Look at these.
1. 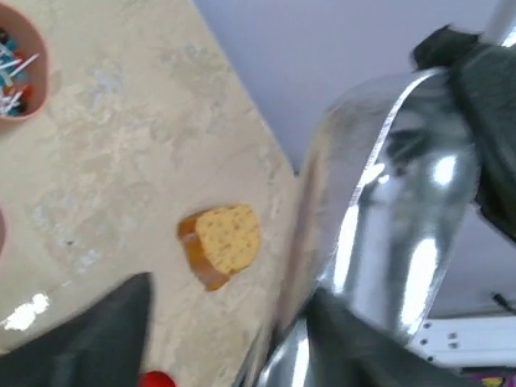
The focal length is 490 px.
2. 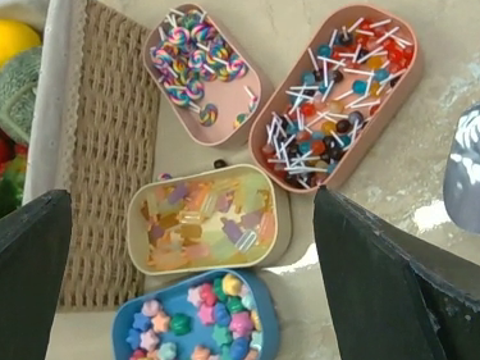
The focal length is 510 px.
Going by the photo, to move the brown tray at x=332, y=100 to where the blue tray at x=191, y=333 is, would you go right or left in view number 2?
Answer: left
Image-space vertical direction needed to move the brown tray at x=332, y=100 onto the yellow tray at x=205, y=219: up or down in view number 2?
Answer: down
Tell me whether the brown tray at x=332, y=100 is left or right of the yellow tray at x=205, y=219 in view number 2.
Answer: right
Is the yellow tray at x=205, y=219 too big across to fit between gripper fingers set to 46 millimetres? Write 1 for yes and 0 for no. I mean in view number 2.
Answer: 1
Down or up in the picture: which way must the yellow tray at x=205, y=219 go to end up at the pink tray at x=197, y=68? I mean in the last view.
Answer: up
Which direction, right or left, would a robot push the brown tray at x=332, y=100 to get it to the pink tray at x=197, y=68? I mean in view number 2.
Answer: left
